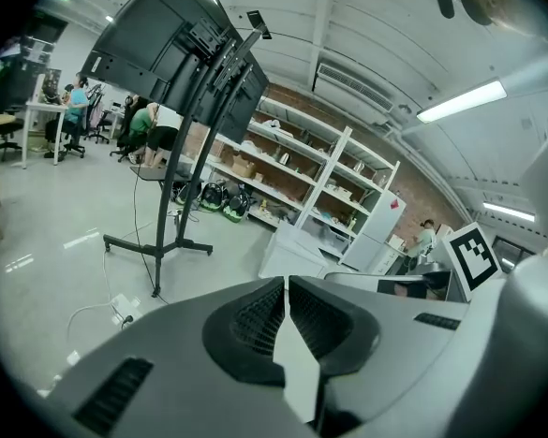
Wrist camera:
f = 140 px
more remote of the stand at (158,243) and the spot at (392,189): The spot at (392,189)
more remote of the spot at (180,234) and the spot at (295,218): The spot at (295,218)
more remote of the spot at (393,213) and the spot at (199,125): The spot at (199,125)
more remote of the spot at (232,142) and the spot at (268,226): The spot at (268,226)
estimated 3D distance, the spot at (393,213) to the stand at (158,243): 3.08 m
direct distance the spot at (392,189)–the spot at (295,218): 2.20 m
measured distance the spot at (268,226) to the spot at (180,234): 1.66 m
